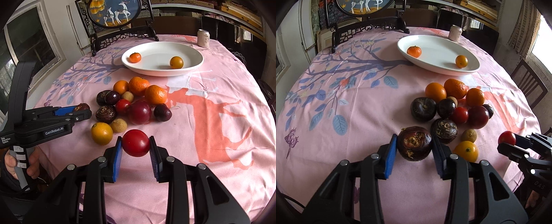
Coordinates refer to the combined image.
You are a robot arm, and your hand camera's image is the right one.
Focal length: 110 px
Prompt: Planning a pinch grasp: is the dark brown scarred fruit at column 414, row 143 narrower than the 0.6in finger gap? (Y/N)
Response: N

Prompt: Compute the depth of the dark brown scarred fruit at column 414, row 143 in camera coordinates. (Unit: inches) Roughly is fine. Number only.
Response: 4

